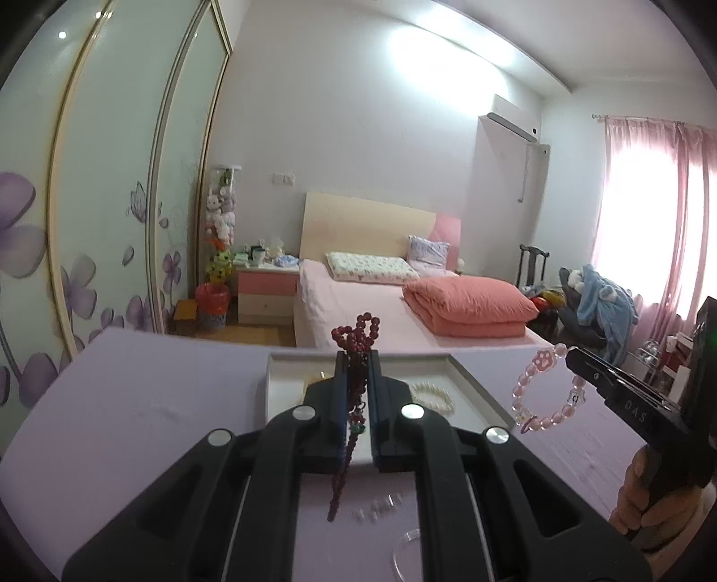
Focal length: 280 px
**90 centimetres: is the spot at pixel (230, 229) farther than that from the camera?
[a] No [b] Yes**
[b]

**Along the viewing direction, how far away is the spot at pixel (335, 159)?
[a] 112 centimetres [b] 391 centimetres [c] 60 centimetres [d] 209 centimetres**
[d]

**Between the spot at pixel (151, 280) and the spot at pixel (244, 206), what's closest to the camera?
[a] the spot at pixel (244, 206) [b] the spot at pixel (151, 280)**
[b]

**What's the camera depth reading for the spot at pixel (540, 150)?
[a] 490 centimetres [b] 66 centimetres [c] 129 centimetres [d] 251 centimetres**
[d]

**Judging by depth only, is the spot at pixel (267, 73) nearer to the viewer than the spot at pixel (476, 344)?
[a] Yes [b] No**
[b]

